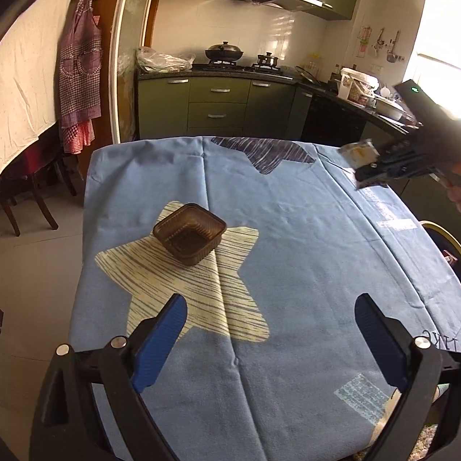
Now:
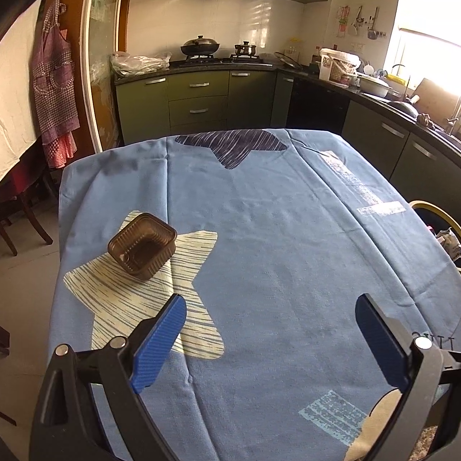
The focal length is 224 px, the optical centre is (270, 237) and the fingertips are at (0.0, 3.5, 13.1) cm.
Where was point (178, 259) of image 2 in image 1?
[223, 250]
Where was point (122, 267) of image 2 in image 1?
[167, 251]
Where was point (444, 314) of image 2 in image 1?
[449, 319]
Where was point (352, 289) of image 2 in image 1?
[375, 289]
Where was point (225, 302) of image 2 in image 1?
[269, 292]
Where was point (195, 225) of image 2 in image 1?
[237, 221]
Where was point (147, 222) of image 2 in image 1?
[193, 212]
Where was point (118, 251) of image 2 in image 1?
[162, 236]
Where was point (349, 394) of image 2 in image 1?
[375, 378]
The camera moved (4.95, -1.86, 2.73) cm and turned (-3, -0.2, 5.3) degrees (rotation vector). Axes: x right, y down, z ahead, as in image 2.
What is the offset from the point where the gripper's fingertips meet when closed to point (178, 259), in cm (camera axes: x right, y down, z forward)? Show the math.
Match in image 1: (223, 250)
Lens distortion: too large to triangulate
Estimated depth ≈ 23.7 cm
Right of the camera ≈ -10.4 cm
Down from the camera ≈ 2.6 cm
Offset = (right, down, depth) - fingertips = (-10.4, 2.6, 23.7) - (0.0, 3.5, 13.1) = (-10.4, -0.9, 10.6) cm
If I closed now, would that point be between the fingertips? no
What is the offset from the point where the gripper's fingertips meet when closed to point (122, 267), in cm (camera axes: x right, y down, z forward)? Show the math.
Match in image 1: (167, 251)
Lens distortion: too large to triangulate
Estimated depth ≈ 19.4 cm
Right of the camera ≈ -15.3 cm
Down from the camera ≈ 3.1 cm
Offset = (right, down, depth) - fingertips = (-15.3, 3.1, 19.4) - (0.0, 3.5, 13.1) = (-15.3, -0.4, 6.3) cm
If I closed now, would that point be between the fingertips? no
